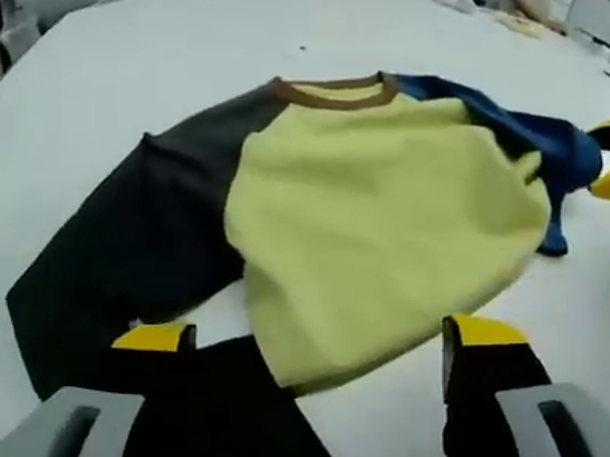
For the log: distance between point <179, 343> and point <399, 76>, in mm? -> Around 352 millimetres, point to point.
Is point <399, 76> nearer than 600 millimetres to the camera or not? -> Yep
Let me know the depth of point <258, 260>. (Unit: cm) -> Roughly 15.0 centimetres.
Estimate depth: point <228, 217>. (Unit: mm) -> Maybe 170 millimetres.
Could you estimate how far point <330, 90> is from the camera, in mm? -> I'd say 305 millimetres.
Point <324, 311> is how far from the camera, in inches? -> Maybe 5.8 inches.
